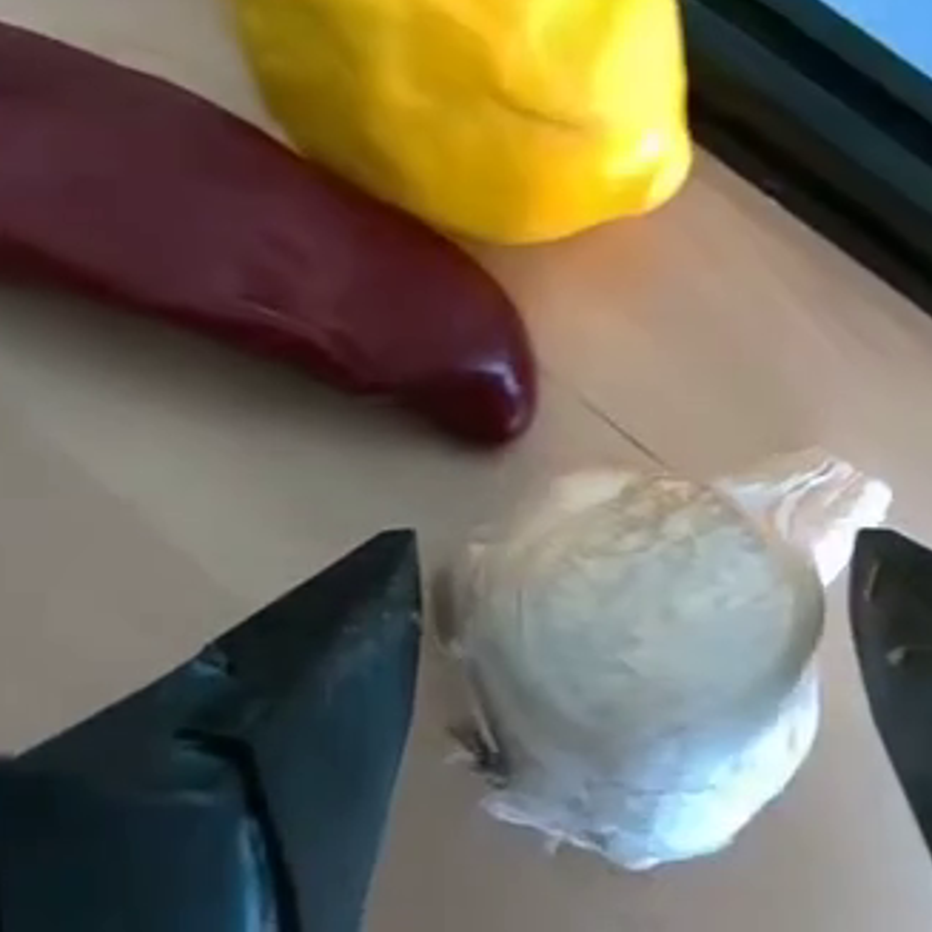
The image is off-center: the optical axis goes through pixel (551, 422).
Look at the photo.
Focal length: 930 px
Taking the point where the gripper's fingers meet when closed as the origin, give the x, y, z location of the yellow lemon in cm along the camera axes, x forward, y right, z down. (-0.5, -2.0, -6.0)
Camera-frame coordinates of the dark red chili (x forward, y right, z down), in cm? (11.1, -5.8, -2.8)
